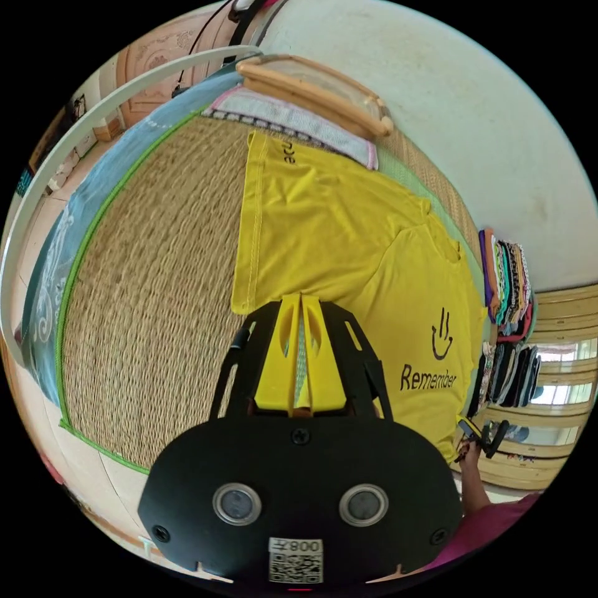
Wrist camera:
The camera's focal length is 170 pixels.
[request] How far into the scene is the woven mat seen at (156,299), counting from the camera, in inches? Round it. Number only.
[reply] 7
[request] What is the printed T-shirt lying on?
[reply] The T-shirt is lying on a woven straw mat.
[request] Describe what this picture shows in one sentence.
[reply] A fisheye view shows a black and yellow gripper over a yellow T-shirt spread on a woven mat, with piles of folded clothes and a person's arm off to the right.
[request] Measure how much further back the surface at (451,240) is relative to the surface at (415,370). Give it in inches. Round it. Number only.
[reply] 5
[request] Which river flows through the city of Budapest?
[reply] The Danube
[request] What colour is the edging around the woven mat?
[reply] Green
